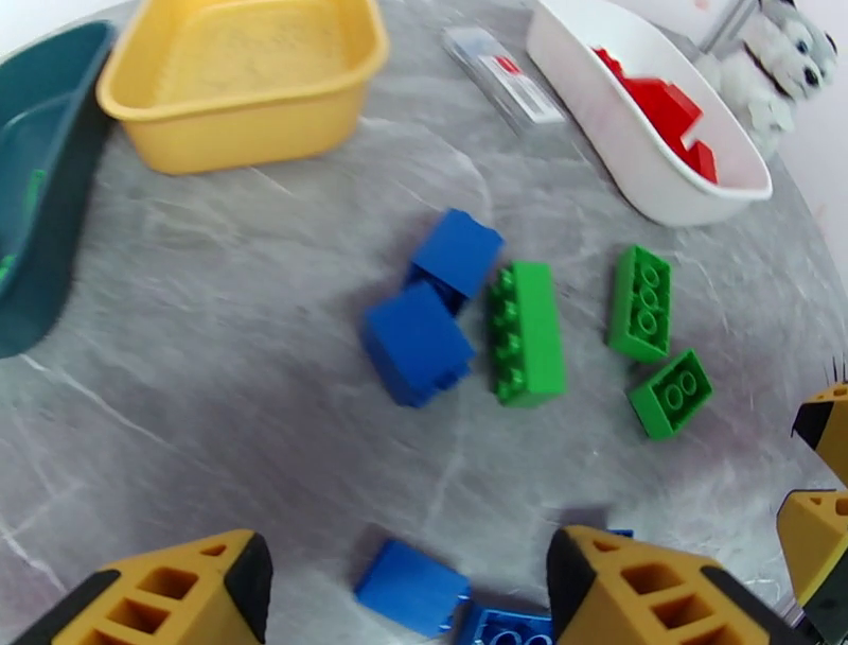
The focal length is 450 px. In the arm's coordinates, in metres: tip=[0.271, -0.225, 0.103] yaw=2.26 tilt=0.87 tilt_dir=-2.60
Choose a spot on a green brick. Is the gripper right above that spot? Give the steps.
Green brick: pixel (528, 364)
Spot straight below the gripper: (375, 527)
Gap right in the image ~ 0.060 m
Gap up in the image ~ 0.068 m
Image right, in the arm's axes = (cos(yaw), sin(yaw)) = (cos(2.26), sin(2.26)) = (-0.636, 0.772)
Image up, in the arm's axes = (-sin(yaw), cos(yaw)) = (-0.772, -0.636)
Move = gap right * image right + gap up * image up = 0.060 * (-0.636, 0.772) + 0.068 * (-0.772, -0.636) = (-0.091, 0.003) m
New position = tip + move = (0.271, -0.225) + (-0.091, 0.003) = (0.180, -0.222) m
Length of the move = sqrt((-0.091)**2 + 0.003**2) = 0.091 m
Lined up (within 0.02 m)? 0.091 >= 0.02, so no
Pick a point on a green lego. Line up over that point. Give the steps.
Green lego: pixel (640, 330)
Spot straight below the gripper: (375, 527)
Gap right in the image ~ 0.138 m
Gap up in the image ~ 0.094 m
Image right, in the arm's axes = (cos(yaw), sin(yaw)) = (cos(2.26), sin(2.26)) = (-0.636, 0.772)
Image up, in the arm's axes = (-sin(yaw), cos(yaw)) = (-0.772, -0.636)
Move = gap right * image right + gap up * image up = 0.138 * (-0.636, 0.772) + 0.094 * (-0.772, -0.636) = (-0.160, 0.047) m
New position = tip + move = (0.271, -0.225) + (-0.160, 0.047) = (0.111, -0.178) m
Length of the move = sqrt((-0.160)**2 + 0.047**2) = 0.167 m
Lined up before moving (within 0.02 m)? 0.167 >= 0.02, so no
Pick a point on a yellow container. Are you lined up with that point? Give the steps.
Yellow container: pixel (213, 84)
Spot straight below the gripper: (375, 527)
Gap right in the image ~ -0.127 m
Gap up in the image ~ 0.264 m
Image right, in the arm's axes = (cos(yaw), sin(yaw)) = (cos(2.26), sin(2.26)) = (-0.636, 0.772)
Image up, in the arm's axes = (-sin(yaw), cos(yaw)) = (-0.772, -0.636)
Move = gap right * image right + gap up * image up = -0.127 * (-0.636, 0.772) + 0.264 * (-0.772, -0.636) = (-0.123, -0.266) m
New position = tip + move = (0.271, -0.225) + (-0.123, -0.266) = (0.148, -0.491) m
Length of the move = sqrt((-0.123)**2 + (-0.266)**2) = 0.293 m
Lined up (within 0.02 m)? 0.293 >= 0.02, so no
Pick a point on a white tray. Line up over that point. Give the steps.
White tray: pixel (669, 193)
Spot straight below the gripper: (375, 527)
Gap right in the image ~ 0.177 m
Gap up in the image ~ 0.183 m
Image right, in the arm's axes = (cos(yaw), sin(yaw)) = (cos(2.26), sin(2.26)) = (-0.636, 0.772)
Image up, in the arm's axes = (-sin(yaw), cos(yaw)) = (-0.772, -0.636)
Move = gap right * image right + gap up * image up = 0.177 * (-0.636, 0.772) + 0.183 * (-0.772, -0.636) = (-0.254, 0.020) m
New position = tip + move = (0.271, -0.225) + (-0.254, 0.020) = (0.017, -0.205) m
Length of the move = sqrt((-0.254)**2 + 0.020**2) = 0.255 m
Lined up before moving (within 0.02 m)? 0.255 >= 0.02, so no
